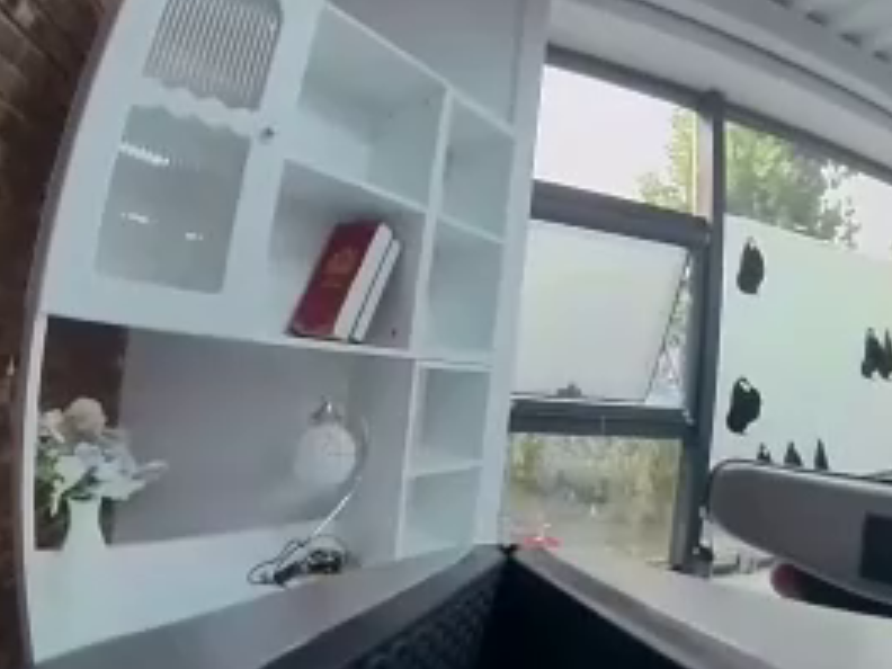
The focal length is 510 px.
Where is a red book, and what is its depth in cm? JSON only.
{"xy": [356, 248], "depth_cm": 108.0}
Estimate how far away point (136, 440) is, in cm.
123.0
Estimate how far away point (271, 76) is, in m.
0.771
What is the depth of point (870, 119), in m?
2.325
